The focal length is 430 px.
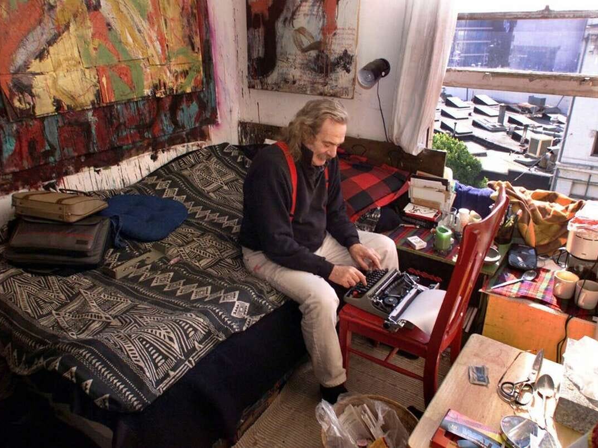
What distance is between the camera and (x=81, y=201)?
207 centimetres

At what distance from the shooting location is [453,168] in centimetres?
279

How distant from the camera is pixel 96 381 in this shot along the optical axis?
4.50ft

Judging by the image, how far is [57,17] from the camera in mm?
2176

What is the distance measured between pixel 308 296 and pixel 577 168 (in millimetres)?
1746

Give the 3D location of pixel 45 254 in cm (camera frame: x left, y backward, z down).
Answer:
(118, -200, 14)

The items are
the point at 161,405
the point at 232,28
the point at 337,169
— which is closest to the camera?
the point at 161,405

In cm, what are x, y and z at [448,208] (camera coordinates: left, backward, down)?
(-88, -250, -9)

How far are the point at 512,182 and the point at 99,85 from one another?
8.22 feet

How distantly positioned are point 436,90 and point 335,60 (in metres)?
0.75

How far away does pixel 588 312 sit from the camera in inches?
71.6

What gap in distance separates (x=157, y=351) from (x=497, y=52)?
7.69ft

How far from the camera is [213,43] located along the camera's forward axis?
10.2ft

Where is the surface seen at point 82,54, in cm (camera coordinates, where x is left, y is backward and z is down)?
(116, -231, -91)

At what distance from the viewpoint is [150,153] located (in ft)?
9.45

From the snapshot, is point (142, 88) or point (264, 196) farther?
point (142, 88)

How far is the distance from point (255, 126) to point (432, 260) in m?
1.84

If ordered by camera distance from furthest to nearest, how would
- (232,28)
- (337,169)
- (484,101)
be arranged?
1. (232,28)
2. (484,101)
3. (337,169)

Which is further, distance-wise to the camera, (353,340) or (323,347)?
(353,340)

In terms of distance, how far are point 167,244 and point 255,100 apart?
1.55 metres

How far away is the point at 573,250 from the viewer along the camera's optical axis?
6.32 feet

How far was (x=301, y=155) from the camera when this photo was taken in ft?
6.45

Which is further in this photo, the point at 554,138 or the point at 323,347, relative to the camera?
the point at 554,138
